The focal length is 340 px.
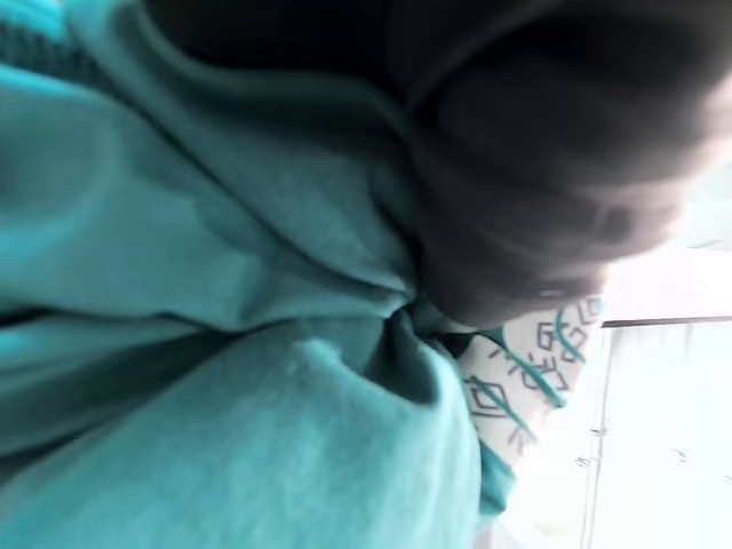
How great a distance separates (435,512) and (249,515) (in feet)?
0.162

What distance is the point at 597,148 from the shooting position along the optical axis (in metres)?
0.066

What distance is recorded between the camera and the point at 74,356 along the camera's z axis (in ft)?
0.235

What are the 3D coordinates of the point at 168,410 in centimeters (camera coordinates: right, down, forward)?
(-4.3, 2.6, 7.3)

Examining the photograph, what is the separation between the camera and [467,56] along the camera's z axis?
3.04 inches

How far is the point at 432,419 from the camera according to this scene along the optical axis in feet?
0.295

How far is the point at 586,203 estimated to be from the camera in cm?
7.7

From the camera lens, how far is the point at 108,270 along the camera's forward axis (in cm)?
7.1

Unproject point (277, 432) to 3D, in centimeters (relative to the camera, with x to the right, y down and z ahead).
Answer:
(-2.2, 3.3, 7.7)

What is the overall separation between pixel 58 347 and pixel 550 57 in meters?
0.108

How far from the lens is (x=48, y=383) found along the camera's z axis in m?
0.071

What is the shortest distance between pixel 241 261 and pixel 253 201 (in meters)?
0.014

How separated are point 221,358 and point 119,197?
4.0cm

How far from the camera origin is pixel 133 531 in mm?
61

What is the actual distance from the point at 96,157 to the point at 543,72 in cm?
8.4

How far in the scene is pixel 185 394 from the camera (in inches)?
2.98

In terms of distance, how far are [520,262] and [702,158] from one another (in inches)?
1.52

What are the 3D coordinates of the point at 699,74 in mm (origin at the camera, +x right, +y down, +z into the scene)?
(69, -45, 72)
